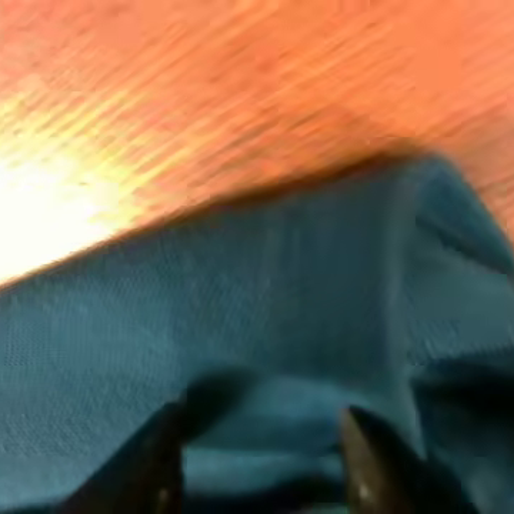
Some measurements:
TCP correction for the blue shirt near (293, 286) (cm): right: 0.4, then up: 2.8
